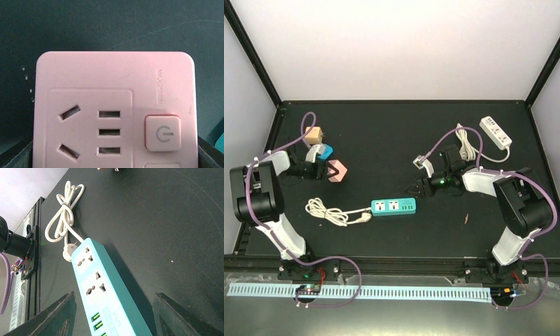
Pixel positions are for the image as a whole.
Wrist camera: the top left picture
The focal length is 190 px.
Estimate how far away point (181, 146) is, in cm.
7.4
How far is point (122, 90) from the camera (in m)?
0.075
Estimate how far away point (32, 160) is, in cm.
7.5
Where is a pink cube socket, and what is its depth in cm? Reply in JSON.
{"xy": [104, 101], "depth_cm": 7.4}
